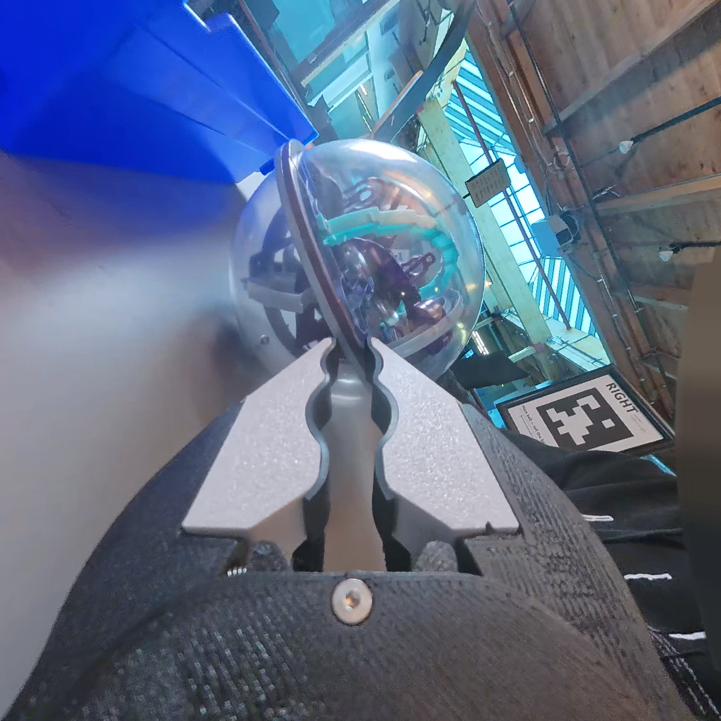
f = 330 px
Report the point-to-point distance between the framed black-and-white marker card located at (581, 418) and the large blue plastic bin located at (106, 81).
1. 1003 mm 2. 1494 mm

1. 1003 mm

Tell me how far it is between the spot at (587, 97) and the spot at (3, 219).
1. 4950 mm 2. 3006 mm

1. 4950 mm

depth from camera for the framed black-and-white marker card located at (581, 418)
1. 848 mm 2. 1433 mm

1. 848 mm

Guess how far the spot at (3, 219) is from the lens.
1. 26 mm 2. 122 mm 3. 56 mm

2. 122 mm

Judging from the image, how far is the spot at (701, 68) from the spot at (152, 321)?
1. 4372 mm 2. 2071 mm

1. 4372 mm

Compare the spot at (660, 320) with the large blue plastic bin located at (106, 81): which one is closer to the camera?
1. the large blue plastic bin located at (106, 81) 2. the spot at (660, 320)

1. the large blue plastic bin located at (106, 81)

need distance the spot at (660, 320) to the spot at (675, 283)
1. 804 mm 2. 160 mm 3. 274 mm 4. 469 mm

1. 804 mm

